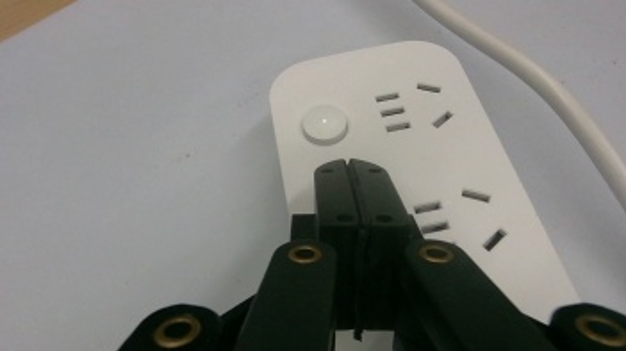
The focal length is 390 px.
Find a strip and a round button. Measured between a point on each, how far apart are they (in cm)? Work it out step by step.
Strip: at (441, 152), depth ≈ 12.1 cm
Round button: at (323, 123), depth ≈ 12.9 cm
Offset in the image plane ≈ 3.8 cm
Depth offset = 12.9 - 12.1 = 0.8 cm
Distance = √(offset in the image plane² + depth offset²) = √(3.8² + 0.8²) = 3.9 cm
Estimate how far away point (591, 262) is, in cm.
13.2
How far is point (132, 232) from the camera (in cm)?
15.5
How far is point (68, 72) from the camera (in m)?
0.202
